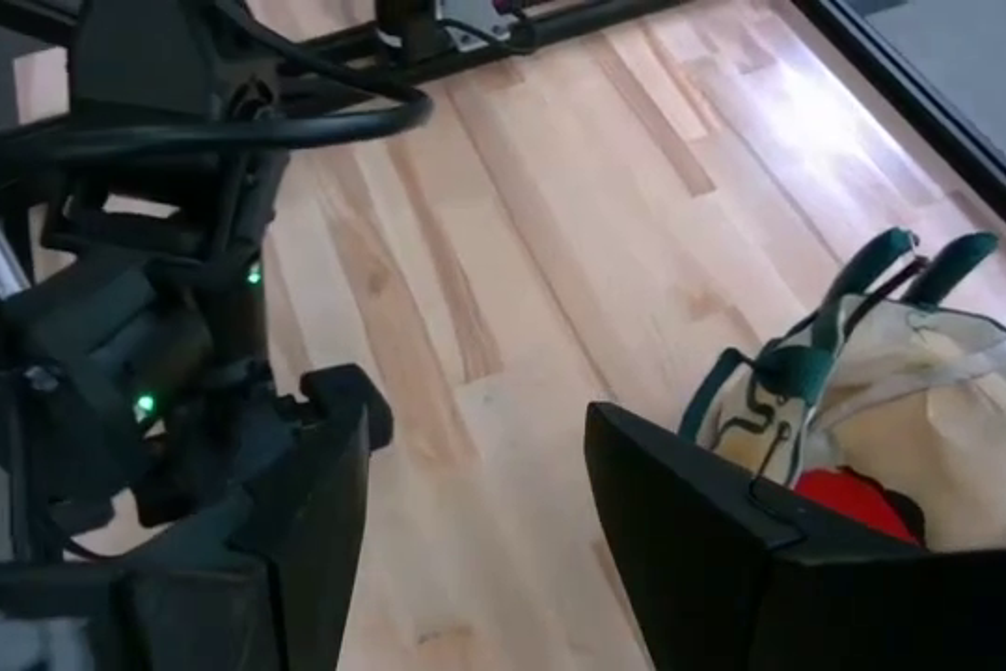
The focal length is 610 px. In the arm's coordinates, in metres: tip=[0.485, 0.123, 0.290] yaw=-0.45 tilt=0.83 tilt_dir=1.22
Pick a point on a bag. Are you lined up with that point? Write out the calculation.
Bag: at (880, 397)
Spot straight below the gripper: (500, 577)
Error right in the image ~ 0.225 m
Error up in the image ~ 0.091 m
Image right, in the arm's axes = (cos(yaw), sin(yaw)) = (cos(-0.45), sin(-0.45)) = (0.900, -0.435)
Image up, in the arm's axes = (-sin(yaw), cos(yaw)) = (0.435, 0.900)
Move = error right * image right + error up * image up = 0.225 * (0.900, -0.435) + 0.091 * (0.435, 0.900) = (0.242, -0.016) m
Goal = tip + move = (0.485, 0.123) + (0.242, -0.016) = (0.727, 0.107) m
Length of the move = sqrt(0.242**2 + (-0.016)**2) = 0.243 m
Lined up (within 0.02 m)? 0.243 >= 0.02, so no
